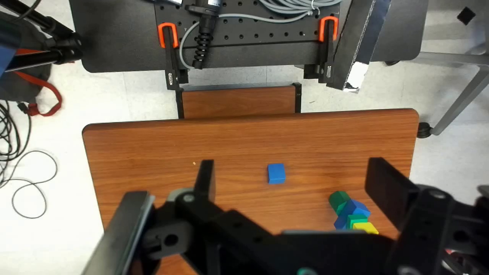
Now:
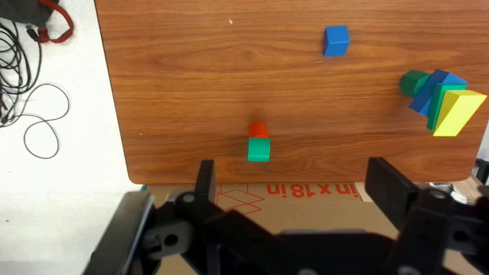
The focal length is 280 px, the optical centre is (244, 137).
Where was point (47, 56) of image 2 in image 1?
[36, 126]
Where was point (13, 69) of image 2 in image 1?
[3, 138]
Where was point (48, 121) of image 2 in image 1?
[36, 184]
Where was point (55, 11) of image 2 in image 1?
[44, 87]
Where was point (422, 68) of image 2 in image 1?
[344, 189]
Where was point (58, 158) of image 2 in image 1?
[46, 217]
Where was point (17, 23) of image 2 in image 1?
[8, 101]
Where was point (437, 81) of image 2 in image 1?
[350, 211]
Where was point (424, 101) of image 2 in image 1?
[342, 224]
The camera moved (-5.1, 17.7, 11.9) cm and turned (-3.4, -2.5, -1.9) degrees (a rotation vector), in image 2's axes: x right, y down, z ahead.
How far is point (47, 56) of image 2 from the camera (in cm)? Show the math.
Match in image 1: (36, 126)
Lens distortion: small
With the camera's turn undone = (36, 126) rotated by (3.4, 2.5, 1.9) degrees = (54, 103)
Parallax in y = 103 − 56 = 47 px
Pixels from centre = 103 − 137 = -34 px
Depth = (focal length × move down − pixels from centre × move ahead) ÷ parallax = (280 × 17.7 − (-34) × 11.9) ÷ 47 = (4956 − (-404.6)) ÷ 47 = 5360.6 ÷ 47 = 114.1 cm
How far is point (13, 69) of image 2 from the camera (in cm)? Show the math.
Match in image 1: (3, 138)
Lens distortion: small
With the camera's turn undone = (3, 138) rotated by (3.4, 2.5, 1.9) degrees = (23, 114)
Parallax in y = 114 − 69 = 45 px
Pixels from centre = 114 − 137 = -23 px
Depth = (focal length × move down − pixels from centre × move ahead) ÷ parallax = (280 × 17.7 − (-23) × 11.9) ÷ 45 = (4956 − (-273.7)) ÷ 45 = 5229.7 ÷ 45 = 116.2 cm
